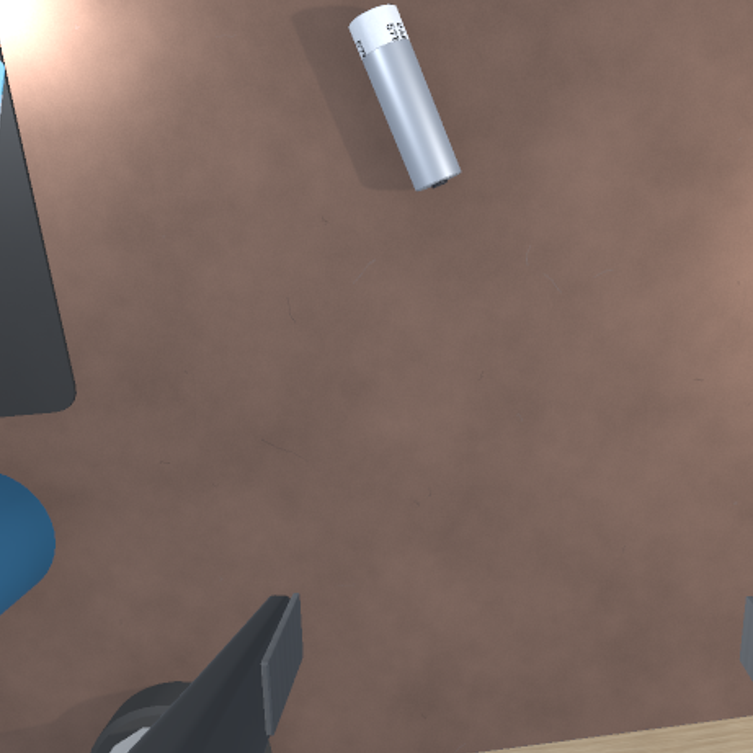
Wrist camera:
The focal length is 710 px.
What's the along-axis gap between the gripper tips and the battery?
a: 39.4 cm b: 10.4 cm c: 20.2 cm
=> c
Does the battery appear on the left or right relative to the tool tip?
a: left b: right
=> a
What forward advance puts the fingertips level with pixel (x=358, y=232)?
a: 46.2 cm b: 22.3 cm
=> b
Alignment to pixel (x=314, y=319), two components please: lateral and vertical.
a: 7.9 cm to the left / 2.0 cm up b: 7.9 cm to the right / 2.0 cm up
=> a
